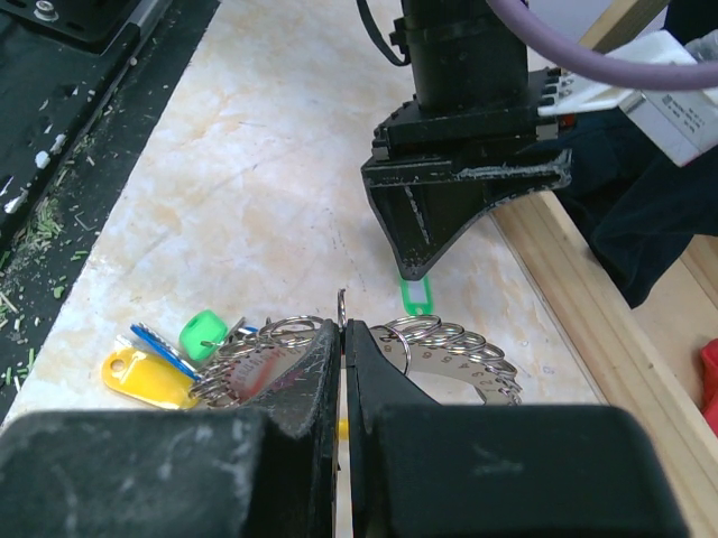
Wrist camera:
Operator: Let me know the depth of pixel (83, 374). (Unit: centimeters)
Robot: about 20.9 centimeters
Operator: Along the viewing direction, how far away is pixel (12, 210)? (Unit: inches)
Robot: about 9.1 inches
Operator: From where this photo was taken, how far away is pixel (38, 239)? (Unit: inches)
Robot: about 9.7 inches
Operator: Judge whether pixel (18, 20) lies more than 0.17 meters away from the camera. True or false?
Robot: true
